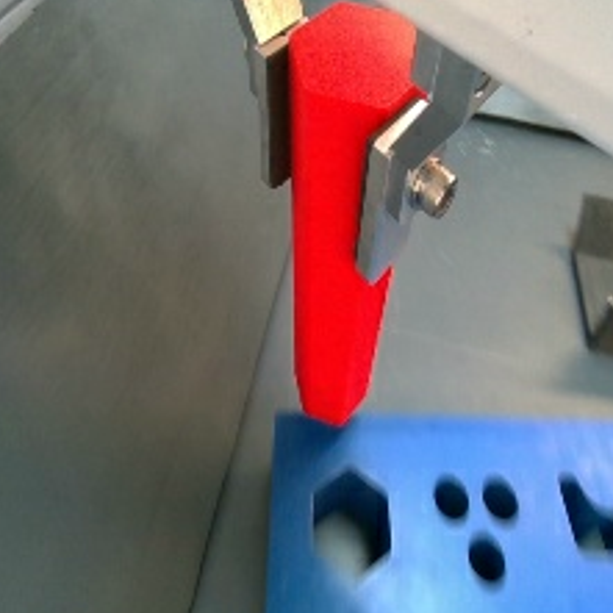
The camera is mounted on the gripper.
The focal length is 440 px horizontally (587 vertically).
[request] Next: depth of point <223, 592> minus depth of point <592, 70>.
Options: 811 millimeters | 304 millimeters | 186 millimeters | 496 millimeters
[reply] 186 millimeters
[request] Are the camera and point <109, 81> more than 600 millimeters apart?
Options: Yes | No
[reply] No
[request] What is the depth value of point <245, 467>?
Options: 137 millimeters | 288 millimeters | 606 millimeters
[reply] 288 millimeters
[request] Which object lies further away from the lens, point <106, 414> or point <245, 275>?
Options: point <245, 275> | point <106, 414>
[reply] point <245, 275>
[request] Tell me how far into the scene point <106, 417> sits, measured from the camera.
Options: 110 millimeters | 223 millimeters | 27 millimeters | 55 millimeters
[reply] 223 millimeters
